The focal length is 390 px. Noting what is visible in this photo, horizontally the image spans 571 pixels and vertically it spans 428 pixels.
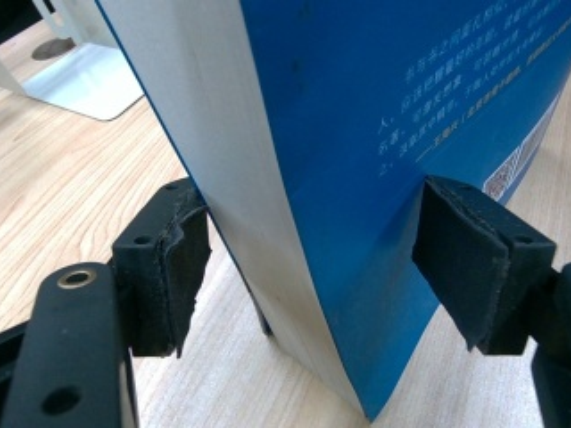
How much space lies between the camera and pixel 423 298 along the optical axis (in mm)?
143

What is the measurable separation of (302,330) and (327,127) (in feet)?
0.228

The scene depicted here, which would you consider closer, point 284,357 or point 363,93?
point 363,93

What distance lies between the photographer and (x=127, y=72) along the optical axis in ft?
1.092

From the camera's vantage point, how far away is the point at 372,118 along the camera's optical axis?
8.1 centimetres

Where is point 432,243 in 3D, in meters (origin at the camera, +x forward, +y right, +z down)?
(0.095, 0.036, 0.007)

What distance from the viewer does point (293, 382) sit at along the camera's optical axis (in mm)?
150

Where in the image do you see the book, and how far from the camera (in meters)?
[338, 134], 0.075 meters

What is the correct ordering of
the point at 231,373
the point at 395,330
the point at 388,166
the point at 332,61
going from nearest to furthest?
the point at 332,61, the point at 388,166, the point at 395,330, the point at 231,373

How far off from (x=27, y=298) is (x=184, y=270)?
15.7cm

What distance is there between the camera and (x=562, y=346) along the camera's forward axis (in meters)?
0.069

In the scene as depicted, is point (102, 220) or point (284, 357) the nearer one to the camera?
point (284, 357)

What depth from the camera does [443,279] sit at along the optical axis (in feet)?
0.305

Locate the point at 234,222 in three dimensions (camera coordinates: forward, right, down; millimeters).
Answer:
(87, -11, 2)

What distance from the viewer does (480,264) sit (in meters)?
0.079

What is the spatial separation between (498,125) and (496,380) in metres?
0.091

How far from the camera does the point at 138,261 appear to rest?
0.076m

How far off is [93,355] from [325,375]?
96 mm
